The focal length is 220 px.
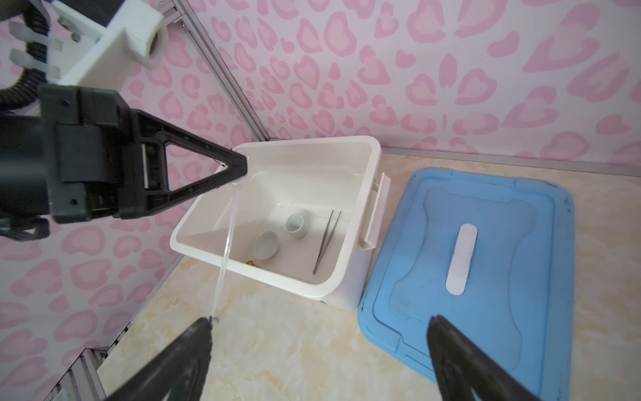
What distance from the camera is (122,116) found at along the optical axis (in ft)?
0.424

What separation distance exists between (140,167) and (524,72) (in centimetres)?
50.2

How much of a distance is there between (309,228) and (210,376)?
31.2cm

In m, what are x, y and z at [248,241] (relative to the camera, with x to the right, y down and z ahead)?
(-0.163, 0.089, 0.524)

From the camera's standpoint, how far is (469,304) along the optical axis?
12.30 inches

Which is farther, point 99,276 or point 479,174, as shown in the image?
point 99,276

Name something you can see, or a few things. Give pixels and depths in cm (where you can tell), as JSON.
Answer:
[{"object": "clear dropper", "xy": [227, 243]}, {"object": "white storage bin", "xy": [305, 144], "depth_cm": 39.9}, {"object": "blue lid", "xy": [503, 243], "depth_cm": 34.0}]

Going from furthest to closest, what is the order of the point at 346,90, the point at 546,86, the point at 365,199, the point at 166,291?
the point at 166,291 → the point at 346,90 → the point at 546,86 → the point at 365,199

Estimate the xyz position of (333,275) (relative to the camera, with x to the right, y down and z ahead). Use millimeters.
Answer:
(16, 74, 239)

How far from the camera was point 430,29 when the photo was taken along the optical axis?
363 millimetres

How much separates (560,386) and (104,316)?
0.877 meters

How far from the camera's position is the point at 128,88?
0.527 meters

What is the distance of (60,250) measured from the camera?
19.26 inches

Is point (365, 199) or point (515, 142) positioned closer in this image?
point (365, 199)

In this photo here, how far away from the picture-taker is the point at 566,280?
0.944ft

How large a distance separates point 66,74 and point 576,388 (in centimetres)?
52.1

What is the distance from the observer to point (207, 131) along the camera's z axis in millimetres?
691

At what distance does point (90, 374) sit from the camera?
50.0cm
